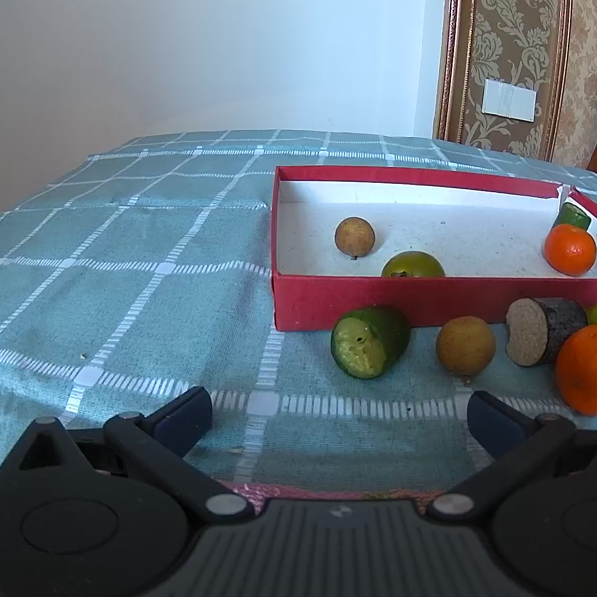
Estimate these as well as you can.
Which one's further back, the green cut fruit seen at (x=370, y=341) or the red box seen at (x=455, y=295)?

red box

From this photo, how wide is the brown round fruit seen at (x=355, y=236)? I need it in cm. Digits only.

2.8

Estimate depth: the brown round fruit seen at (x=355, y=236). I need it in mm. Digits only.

249

